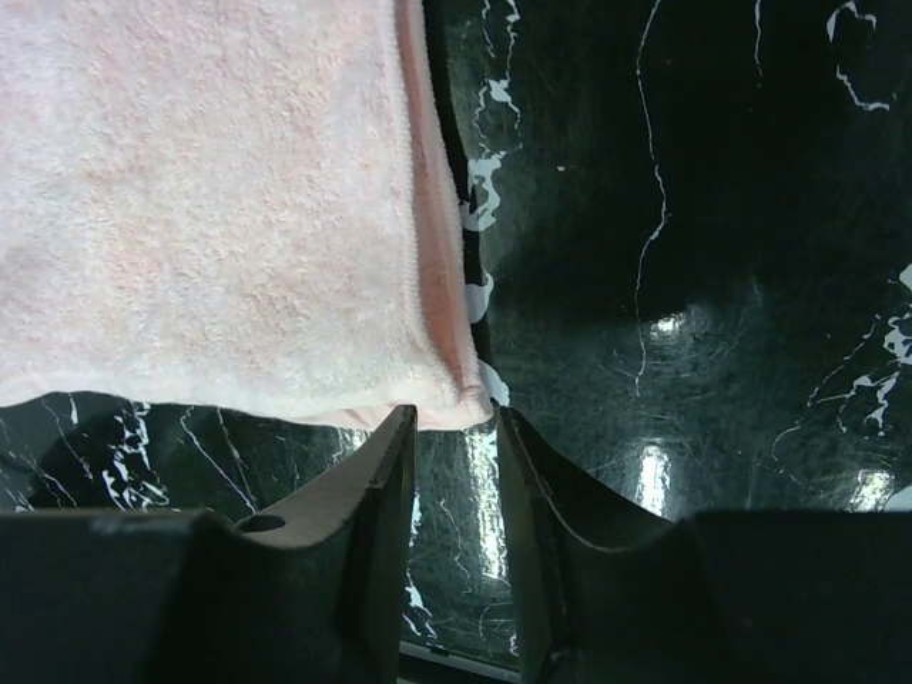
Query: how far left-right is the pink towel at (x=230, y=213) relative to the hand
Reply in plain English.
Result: From here, 2.8 inches left.
